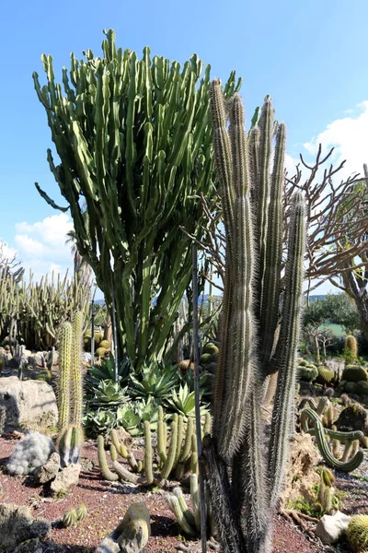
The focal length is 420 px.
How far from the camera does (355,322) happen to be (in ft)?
69.7

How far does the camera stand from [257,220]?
9.07ft

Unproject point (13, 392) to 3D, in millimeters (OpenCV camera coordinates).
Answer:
(-2251, 1523, 5496)

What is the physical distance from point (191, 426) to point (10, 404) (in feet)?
8.94

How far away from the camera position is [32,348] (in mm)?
12352

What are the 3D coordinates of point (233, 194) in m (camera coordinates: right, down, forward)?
(0.30, -0.51, 2.57)

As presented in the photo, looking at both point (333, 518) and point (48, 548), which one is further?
point (333, 518)

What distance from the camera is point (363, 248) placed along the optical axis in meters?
3.45

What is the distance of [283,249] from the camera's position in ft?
10.7

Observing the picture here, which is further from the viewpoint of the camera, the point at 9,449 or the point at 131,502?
the point at 9,449

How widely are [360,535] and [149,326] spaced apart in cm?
433

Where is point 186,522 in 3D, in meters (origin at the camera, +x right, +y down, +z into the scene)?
(0.02, 1.80, 3.06)

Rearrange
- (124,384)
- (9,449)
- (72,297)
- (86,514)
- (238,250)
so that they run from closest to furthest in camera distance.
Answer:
(238,250) < (86,514) < (9,449) < (124,384) < (72,297)

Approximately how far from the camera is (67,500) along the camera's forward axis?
358 cm

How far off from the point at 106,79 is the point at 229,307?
4360 millimetres

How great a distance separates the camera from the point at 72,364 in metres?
4.27

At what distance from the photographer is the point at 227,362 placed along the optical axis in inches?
97.6

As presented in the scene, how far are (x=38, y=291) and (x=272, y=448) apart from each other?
34.2ft

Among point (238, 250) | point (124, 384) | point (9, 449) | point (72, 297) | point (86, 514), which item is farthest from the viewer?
point (72, 297)

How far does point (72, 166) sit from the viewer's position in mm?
6559

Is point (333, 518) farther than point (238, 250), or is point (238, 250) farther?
point (333, 518)

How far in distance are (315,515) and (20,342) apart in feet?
35.0

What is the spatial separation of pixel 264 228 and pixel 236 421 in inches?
48.7
